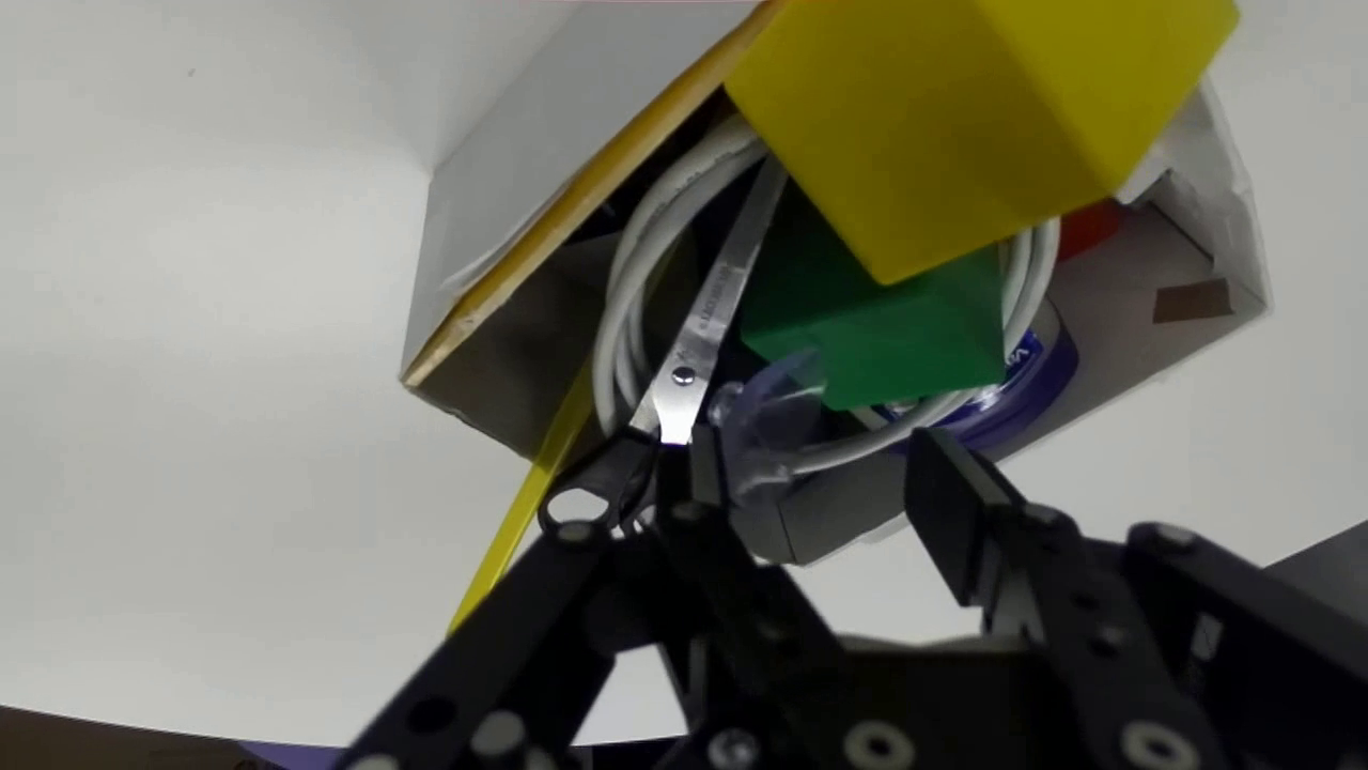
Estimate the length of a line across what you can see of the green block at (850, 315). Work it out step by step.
Physical size ~ 6.6 cm
Edges: (744, 297), (1004, 343)
Size in the image = sqrt((1004 - 744)**2 + (343 - 297)**2) = 264 px
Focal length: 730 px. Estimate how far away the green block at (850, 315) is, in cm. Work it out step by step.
Distance = focal length * physical size / size in the image = 730 * 6.6 / 264 = 18.2 cm
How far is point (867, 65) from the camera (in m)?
0.11
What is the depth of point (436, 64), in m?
0.23
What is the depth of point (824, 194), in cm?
13.0
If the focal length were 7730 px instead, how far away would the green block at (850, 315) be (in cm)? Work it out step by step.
Distance = focal length * physical size / size in the image = 7730 * 6.6 / 264 = 193.2 cm
